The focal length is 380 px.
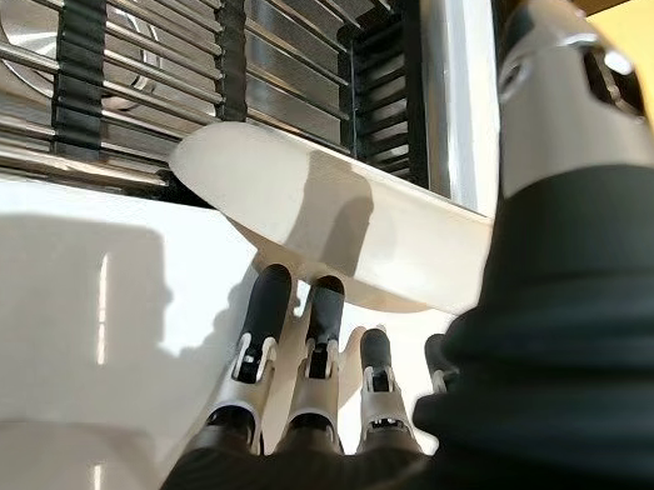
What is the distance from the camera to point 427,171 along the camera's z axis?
294 millimetres

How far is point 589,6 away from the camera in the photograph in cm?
40.1

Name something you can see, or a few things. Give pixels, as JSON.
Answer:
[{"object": "plate", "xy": [347, 224]}]

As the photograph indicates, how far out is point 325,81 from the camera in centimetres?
33.3

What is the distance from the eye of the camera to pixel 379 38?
336mm

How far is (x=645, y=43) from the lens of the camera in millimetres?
349

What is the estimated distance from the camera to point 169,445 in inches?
5.21

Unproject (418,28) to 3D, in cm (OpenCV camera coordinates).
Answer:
(7.5, -17.6, 31.2)

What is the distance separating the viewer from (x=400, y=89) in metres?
0.316

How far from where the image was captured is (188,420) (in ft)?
0.453
